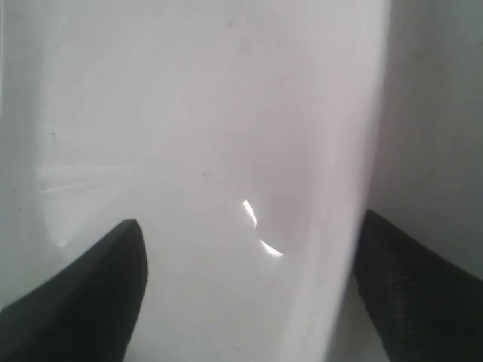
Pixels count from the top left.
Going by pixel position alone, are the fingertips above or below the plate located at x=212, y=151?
below
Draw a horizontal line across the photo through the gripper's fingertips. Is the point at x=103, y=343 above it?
no
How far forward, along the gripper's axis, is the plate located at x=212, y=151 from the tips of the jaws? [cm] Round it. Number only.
5
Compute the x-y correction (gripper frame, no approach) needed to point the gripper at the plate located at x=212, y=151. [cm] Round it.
left: 1, then up: 2
